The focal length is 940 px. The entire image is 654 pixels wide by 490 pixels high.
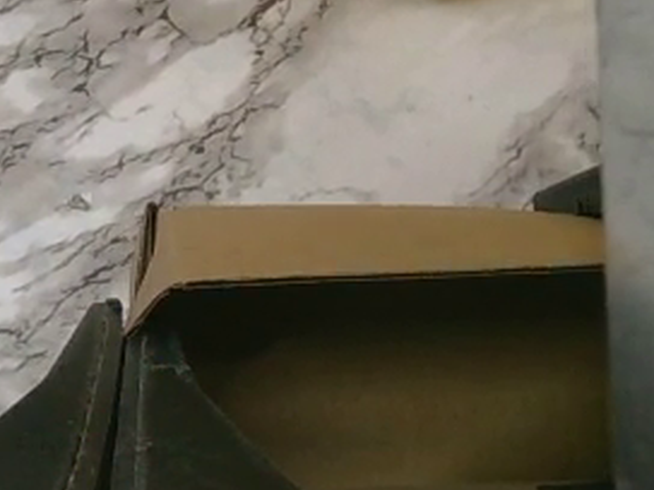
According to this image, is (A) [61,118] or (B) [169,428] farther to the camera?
(A) [61,118]

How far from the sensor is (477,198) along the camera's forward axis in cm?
30.3

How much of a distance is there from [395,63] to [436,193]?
5.1 cm

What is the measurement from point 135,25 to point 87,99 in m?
0.04

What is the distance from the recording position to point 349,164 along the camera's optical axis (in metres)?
0.30

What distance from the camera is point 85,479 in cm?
8.0

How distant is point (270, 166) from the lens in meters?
0.29

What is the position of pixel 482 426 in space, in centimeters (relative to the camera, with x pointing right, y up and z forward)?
(2.6, -3.1, 16.7)

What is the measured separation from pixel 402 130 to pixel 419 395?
15.7 centimetres

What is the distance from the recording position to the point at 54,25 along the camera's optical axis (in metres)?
0.30

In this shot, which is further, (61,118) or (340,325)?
(61,118)

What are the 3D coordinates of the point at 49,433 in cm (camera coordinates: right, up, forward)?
(-2.7, -1.9, 9.1)

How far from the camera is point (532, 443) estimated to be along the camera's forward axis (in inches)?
6.62

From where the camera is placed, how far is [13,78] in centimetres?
29.2

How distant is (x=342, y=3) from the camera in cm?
33.1

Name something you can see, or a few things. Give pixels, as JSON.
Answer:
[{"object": "paper box", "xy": [381, 255]}]

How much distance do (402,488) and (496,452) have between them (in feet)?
0.06
